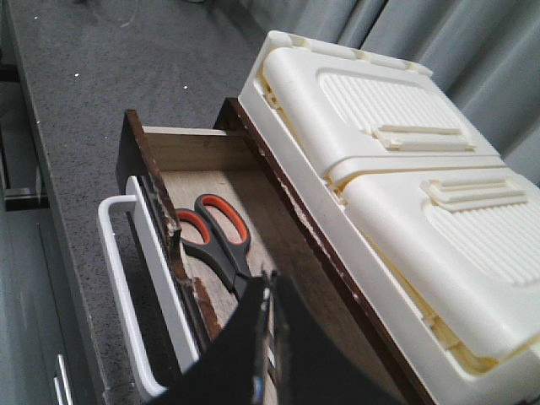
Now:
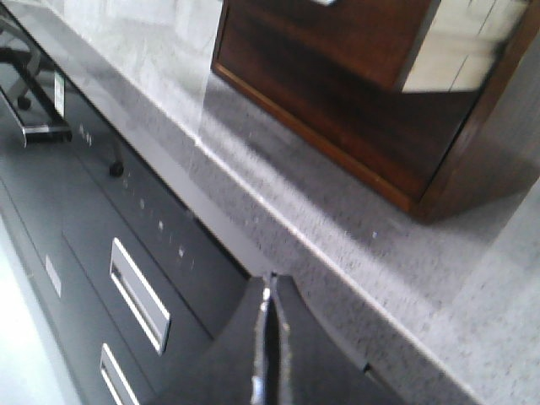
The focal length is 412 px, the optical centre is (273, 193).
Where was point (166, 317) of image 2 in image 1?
out of view
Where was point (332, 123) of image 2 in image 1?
hidden
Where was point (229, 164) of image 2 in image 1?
out of view
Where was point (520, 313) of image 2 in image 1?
out of view
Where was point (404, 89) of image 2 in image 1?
out of view
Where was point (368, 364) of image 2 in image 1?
out of view
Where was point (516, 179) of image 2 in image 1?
out of view
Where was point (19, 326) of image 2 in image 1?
out of view
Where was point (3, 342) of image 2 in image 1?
out of view
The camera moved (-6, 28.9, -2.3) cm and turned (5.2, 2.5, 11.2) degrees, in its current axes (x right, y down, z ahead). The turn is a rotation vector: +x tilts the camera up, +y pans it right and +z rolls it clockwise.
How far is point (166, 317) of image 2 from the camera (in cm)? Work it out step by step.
In image 1: out of view, so can't triangulate
Depth by eye ≈ 48.8 cm
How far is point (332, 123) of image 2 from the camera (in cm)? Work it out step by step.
In image 1: hidden, so can't triangulate
Depth by eye ≈ 39.9 cm
